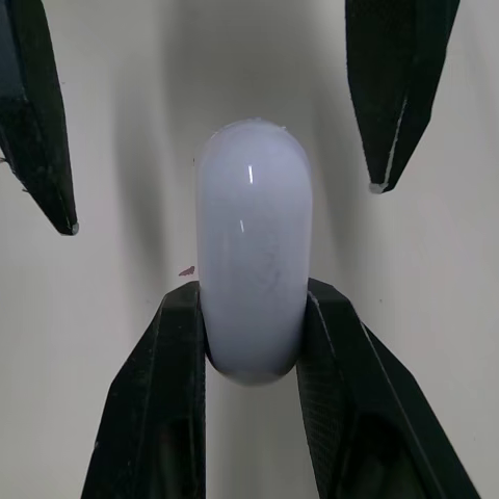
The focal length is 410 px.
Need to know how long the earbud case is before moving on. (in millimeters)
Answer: 49
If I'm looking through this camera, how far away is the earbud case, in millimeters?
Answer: 68
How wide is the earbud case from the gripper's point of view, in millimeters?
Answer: 20
